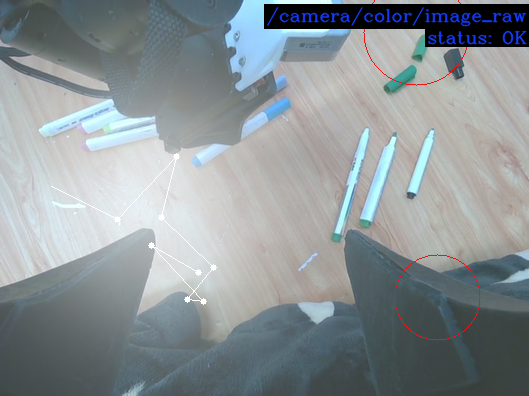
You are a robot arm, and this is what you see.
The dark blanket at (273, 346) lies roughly 14 centimetres from the fingertips.
